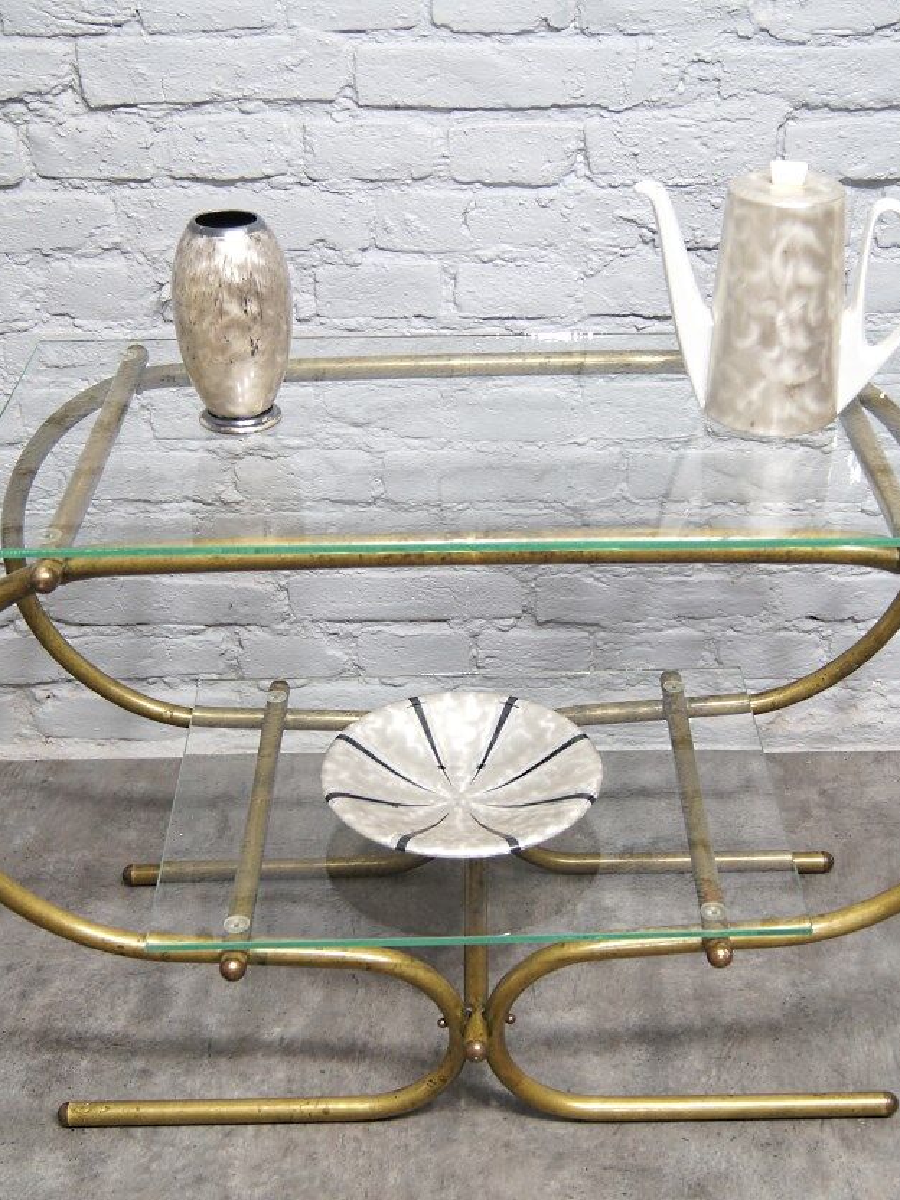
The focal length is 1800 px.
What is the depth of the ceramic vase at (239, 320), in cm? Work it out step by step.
Endpoints: (224, 209), (242, 433)
Physical span ≈ 18.9 cm
Span in pixels = √((242 - 224)² + (433 - 209)²) = 225 px
Depth = focal length × physical span / span in pixels = 1800 × 18.9 / 225 = 151.2 cm
